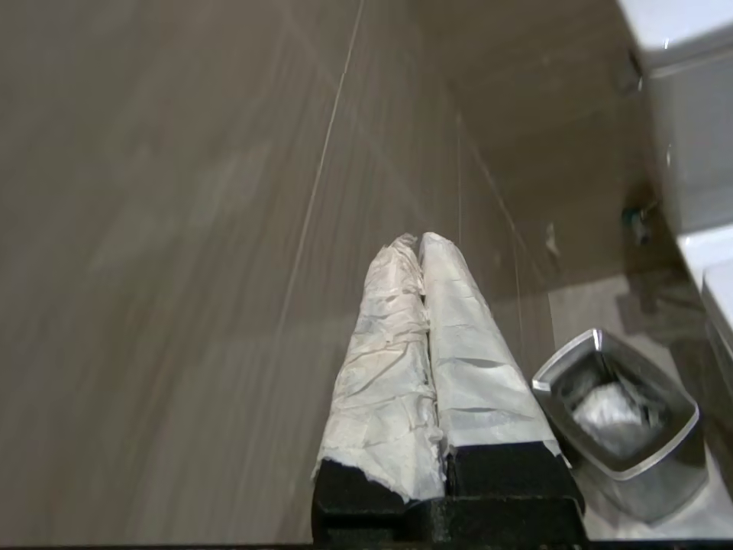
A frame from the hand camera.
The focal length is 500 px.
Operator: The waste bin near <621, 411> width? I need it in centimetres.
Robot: 18.6 centimetres
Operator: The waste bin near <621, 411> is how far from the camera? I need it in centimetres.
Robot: 87.1 centimetres
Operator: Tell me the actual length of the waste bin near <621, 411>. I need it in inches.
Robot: 12.9 inches
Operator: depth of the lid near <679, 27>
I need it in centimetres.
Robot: 48.2 centimetres
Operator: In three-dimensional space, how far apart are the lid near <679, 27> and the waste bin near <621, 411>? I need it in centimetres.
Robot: 63.2 centimetres
